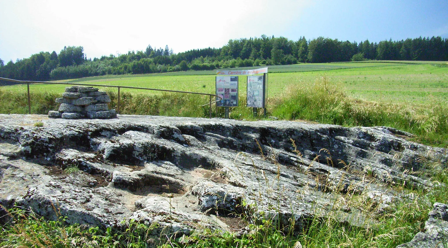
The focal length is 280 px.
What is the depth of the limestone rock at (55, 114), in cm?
668.0
